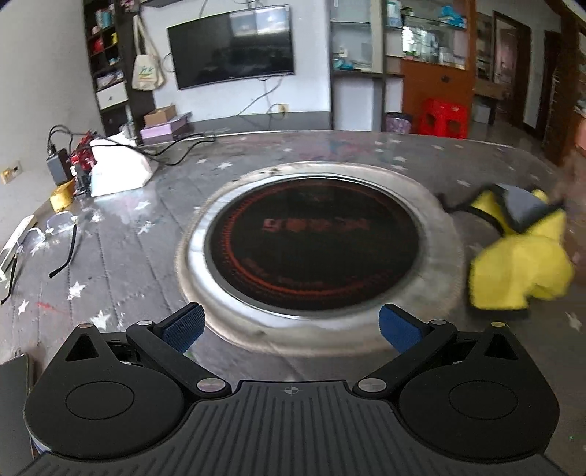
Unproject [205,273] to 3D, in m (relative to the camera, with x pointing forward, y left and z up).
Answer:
(0.254, 0.083, -0.031)

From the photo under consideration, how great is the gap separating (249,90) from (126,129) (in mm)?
1211

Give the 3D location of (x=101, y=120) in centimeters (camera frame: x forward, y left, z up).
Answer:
(192.3, 178.2, 112.9)

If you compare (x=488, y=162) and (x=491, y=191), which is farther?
(x=488, y=162)

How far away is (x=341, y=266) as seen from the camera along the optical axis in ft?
0.824

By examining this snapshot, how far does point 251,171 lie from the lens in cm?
41.8

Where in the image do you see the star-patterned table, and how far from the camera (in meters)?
(121, 256), 0.277 meters

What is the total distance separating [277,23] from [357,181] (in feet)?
7.008

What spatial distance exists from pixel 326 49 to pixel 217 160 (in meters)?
2.036

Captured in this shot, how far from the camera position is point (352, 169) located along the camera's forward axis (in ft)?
1.336

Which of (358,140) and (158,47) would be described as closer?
(358,140)

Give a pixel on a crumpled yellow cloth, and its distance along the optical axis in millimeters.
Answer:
(512, 264), 152 millimeters

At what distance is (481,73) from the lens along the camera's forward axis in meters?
3.208

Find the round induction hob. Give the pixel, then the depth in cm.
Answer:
(311, 238), 28.6 cm

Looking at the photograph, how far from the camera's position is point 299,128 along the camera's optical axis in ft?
6.174

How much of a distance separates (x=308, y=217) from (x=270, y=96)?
224.7 cm

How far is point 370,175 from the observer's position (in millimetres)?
389

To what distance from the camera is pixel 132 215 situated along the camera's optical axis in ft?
1.140

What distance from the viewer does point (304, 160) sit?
43.9cm

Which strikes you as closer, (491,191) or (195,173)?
(491,191)
